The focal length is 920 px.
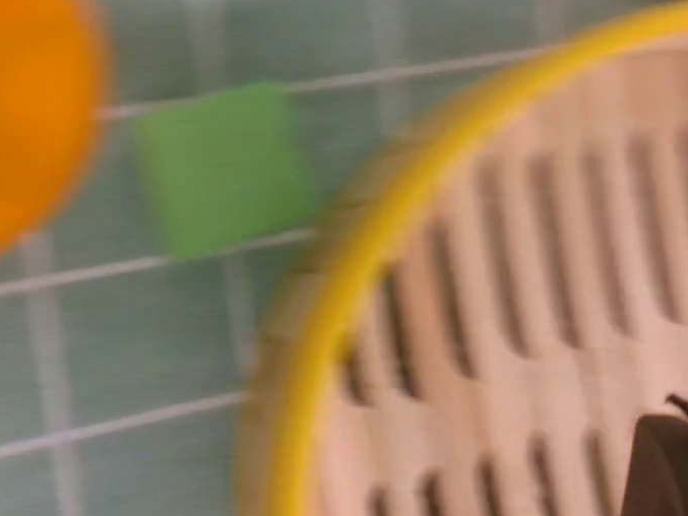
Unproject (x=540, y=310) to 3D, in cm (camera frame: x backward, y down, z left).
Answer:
(-22.3, 1.3, -4.8)

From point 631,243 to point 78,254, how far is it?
13.8cm

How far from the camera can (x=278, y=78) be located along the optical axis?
0.243 meters

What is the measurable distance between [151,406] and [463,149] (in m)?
0.106

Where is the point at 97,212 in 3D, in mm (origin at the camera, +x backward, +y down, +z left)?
(-234, -12, 63)

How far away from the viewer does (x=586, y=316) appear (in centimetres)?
22.5

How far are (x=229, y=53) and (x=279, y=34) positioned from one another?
1.5cm

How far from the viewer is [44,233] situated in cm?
23.1

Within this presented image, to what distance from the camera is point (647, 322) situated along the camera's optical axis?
22.8 centimetres

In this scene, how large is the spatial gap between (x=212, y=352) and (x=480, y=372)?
0.070 m

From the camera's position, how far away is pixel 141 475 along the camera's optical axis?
23.5 cm

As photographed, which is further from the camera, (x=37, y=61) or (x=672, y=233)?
(x=672, y=233)

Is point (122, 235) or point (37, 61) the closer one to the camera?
point (37, 61)

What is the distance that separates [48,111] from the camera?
0.166m

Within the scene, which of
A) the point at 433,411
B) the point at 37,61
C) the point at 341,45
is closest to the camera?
the point at 37,61

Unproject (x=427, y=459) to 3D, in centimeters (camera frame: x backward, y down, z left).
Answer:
(-21.7, 4.8, -2.0)

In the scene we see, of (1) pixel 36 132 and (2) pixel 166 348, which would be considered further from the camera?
(2) pixel 166 348

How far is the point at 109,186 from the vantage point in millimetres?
235

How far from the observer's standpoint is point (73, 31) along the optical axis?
0.558 ft

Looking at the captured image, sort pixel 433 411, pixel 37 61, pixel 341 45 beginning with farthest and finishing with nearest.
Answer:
pixel 341 45
pixel 433 411
pixel 37 61

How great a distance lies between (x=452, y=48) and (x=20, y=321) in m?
0.136

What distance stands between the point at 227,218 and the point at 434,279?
52 millimetres

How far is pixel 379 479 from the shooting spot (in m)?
0.215
